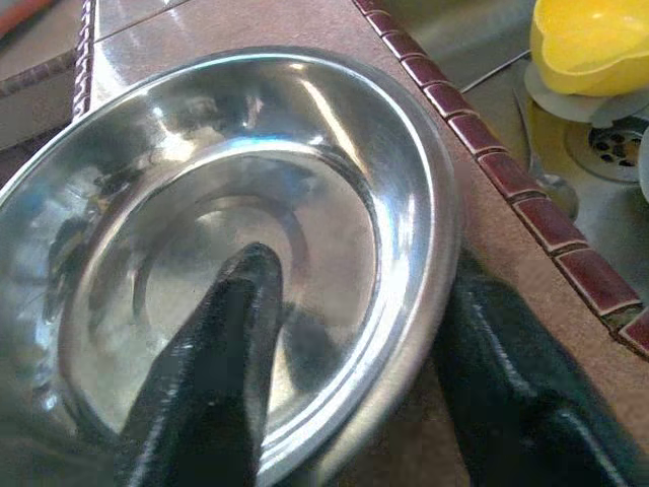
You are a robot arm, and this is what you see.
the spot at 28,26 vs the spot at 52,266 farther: The spot at 28,26.
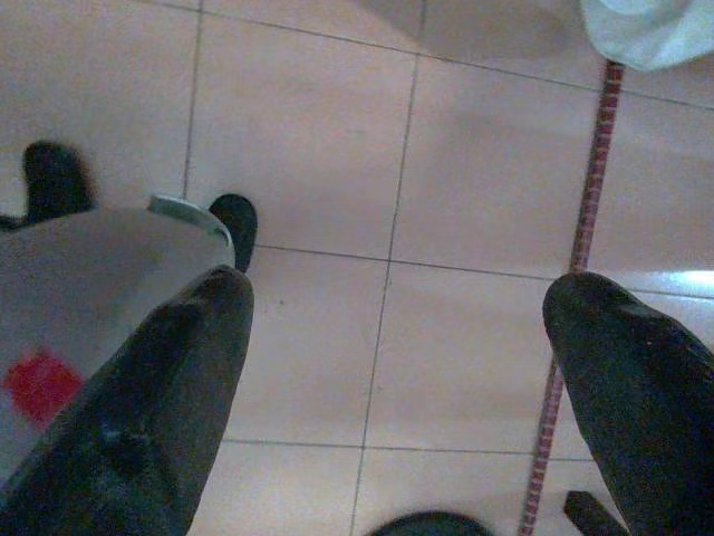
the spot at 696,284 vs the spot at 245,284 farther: The spot at 696,284.
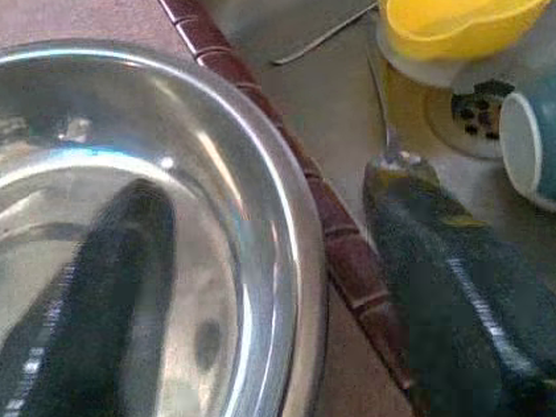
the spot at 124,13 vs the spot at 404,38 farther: The spot at 404,38.
